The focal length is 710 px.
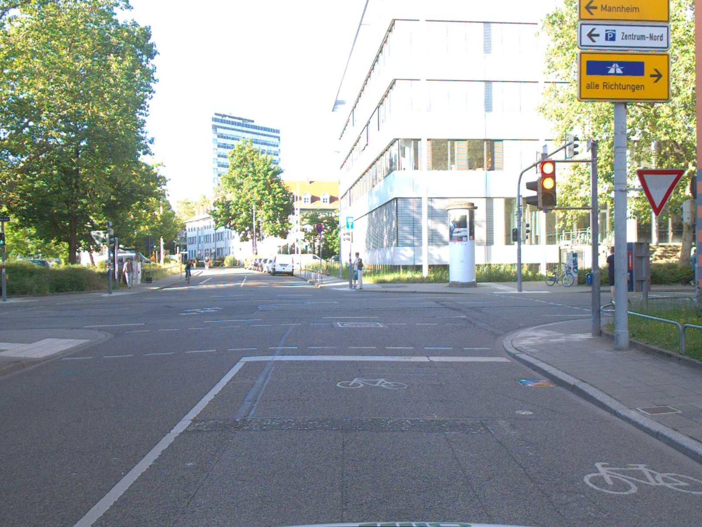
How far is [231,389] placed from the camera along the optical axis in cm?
865

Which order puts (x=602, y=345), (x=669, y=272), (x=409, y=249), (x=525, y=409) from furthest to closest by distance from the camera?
1. (x=409, y=249)
2. (x=669, y=272)
3. (x=602, y=345)
4. (x=525, y=409)

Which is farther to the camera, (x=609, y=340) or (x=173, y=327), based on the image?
(x=173, y=327)

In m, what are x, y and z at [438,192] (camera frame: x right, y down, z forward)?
(5.88, -4.54, 47.12)

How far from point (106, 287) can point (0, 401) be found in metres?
31.0

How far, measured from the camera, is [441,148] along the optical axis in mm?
52145

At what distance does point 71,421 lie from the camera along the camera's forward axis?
7.32 m

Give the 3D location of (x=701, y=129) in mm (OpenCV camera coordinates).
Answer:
(8479, -3075, 16798)

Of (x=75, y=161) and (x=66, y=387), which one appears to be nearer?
(x=66, y=387)

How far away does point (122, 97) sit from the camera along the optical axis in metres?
33.3

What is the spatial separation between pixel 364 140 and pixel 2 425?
59529 mm

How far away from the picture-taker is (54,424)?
7241 mm

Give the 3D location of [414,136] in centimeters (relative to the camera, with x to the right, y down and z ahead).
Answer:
(424, -806, 4695)

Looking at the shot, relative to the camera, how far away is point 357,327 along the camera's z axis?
1576 cm

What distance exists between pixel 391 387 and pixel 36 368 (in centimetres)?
618

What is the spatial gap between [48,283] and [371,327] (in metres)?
24.2

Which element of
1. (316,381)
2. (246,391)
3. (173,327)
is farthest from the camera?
(173,327)

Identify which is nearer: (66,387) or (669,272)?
(66,387)

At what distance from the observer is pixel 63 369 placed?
11159mm

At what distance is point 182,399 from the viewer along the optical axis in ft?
26.5

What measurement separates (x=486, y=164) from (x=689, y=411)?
1648 inches

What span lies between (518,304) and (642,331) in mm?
11154

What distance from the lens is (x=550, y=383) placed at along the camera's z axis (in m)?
9.29
